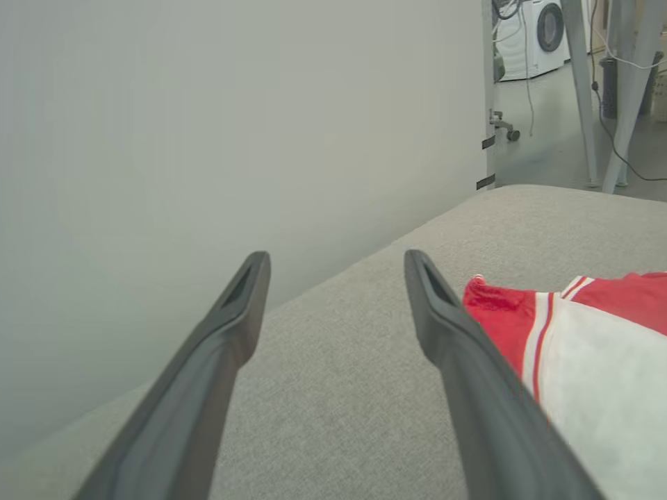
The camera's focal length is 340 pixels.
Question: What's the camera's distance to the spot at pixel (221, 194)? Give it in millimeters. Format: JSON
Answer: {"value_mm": 547}

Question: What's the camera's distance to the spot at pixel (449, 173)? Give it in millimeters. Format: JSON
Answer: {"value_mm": 765}

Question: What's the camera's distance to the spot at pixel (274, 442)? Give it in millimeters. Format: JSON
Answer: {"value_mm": 269}

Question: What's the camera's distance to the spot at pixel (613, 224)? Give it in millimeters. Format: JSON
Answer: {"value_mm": 430}

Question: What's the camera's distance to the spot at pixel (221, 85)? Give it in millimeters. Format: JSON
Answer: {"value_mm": 488}

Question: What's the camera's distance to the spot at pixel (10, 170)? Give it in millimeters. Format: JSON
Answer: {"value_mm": 410}

